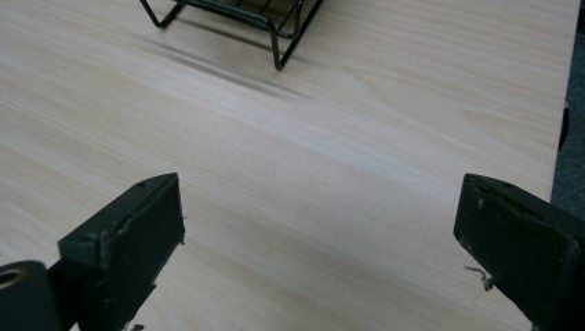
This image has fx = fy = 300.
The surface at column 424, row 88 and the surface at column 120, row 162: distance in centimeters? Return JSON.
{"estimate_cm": 21.1}

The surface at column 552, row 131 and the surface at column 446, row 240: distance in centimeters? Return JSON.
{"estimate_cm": 10.4}

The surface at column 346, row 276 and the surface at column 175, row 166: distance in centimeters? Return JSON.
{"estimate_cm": 12.5}

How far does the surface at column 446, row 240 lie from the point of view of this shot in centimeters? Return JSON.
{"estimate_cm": 16.7}

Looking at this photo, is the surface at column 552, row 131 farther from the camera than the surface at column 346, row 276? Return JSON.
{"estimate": true}

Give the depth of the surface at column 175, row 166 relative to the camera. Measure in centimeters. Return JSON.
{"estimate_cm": 19.4}

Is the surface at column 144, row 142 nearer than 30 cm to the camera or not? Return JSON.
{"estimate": true}

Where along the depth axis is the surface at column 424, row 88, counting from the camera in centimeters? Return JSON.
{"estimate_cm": 20.7}

